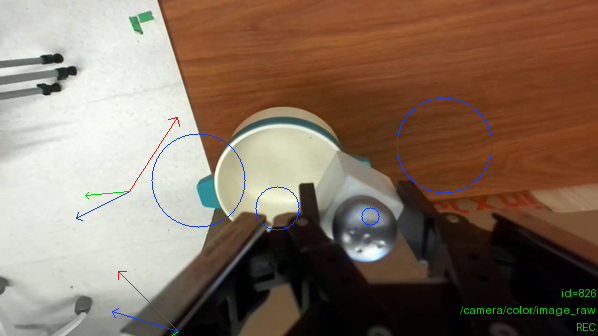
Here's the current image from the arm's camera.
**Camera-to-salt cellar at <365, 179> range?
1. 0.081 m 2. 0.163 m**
2

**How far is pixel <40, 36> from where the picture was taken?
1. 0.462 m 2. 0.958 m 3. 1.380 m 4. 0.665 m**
2

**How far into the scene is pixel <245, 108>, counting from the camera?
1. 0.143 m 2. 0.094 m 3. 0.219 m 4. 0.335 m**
4

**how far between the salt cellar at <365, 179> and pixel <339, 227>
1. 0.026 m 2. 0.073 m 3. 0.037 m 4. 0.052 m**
1

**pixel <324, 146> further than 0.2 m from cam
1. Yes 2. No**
1

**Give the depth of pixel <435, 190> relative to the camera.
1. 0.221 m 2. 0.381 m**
2

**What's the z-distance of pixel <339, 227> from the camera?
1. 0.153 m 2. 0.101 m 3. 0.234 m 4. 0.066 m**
1

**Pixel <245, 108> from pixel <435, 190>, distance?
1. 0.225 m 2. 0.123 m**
1

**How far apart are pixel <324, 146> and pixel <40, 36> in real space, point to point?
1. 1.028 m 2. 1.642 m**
1

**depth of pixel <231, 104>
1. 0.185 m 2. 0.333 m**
2

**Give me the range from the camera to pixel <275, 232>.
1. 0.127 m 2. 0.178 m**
1

